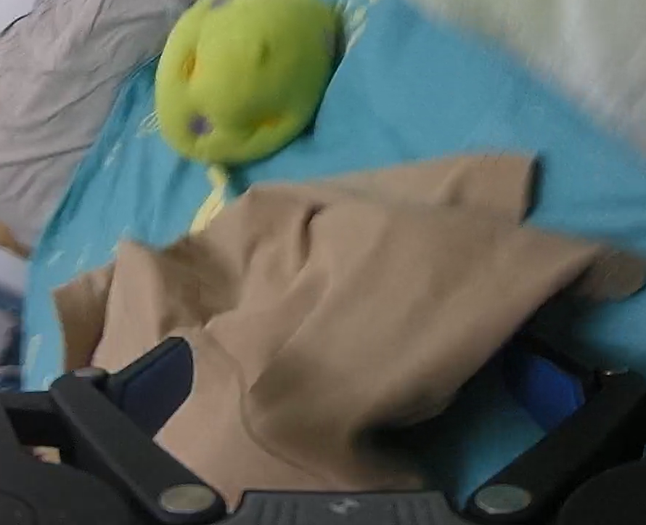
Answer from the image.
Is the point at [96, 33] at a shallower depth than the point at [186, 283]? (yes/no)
No.
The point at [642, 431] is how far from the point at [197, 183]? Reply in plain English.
Best guess: 351 mm.
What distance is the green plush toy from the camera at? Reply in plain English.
It's roughly 289 mm from the lens.
